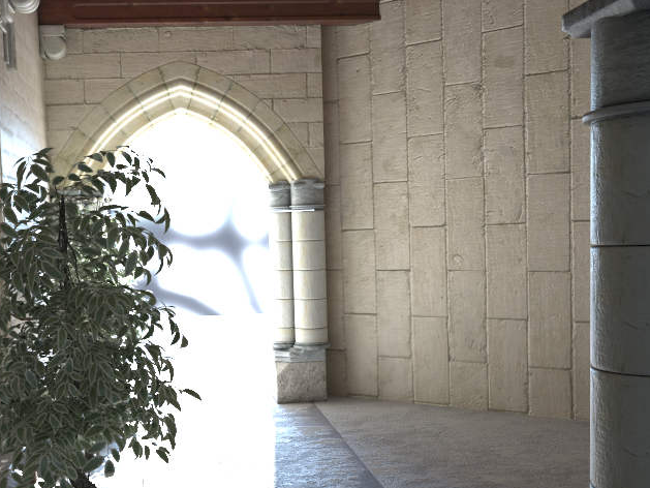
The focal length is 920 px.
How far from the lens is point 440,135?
6932 mm

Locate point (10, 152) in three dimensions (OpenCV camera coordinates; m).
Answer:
(-1.83, -0.53, 5.28)

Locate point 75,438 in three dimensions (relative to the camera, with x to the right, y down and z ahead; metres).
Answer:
(-0.80, 0.63, 2.87)

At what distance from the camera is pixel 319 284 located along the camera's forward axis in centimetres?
726

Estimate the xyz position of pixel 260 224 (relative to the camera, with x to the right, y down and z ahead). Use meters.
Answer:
(-0.63, -0.19, 9.07)

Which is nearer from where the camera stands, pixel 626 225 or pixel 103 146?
pixel 626 225

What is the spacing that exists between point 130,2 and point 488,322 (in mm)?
3531

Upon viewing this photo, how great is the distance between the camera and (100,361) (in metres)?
2.56

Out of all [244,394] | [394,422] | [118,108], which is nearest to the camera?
[394,422]

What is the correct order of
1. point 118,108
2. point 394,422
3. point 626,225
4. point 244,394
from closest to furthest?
point 626,225, point 394,422, point 118,108, point 244,394

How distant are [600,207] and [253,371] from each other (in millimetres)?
7469

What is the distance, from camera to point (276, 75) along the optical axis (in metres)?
7.22

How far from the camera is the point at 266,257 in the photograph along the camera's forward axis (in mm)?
9082

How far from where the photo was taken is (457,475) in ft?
16.3

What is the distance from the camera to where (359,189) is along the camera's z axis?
7.35 metres

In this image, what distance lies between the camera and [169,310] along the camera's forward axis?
286 cm

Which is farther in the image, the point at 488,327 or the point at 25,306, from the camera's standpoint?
the point at 488,327

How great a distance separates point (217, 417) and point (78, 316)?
4.23 metres

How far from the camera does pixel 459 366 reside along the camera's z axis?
271 inches

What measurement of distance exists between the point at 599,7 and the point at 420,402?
5608 mm

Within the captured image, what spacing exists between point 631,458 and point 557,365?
4.90 m

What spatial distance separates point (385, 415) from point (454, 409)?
1.75 feet

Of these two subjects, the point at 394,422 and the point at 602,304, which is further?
the point at 394,422
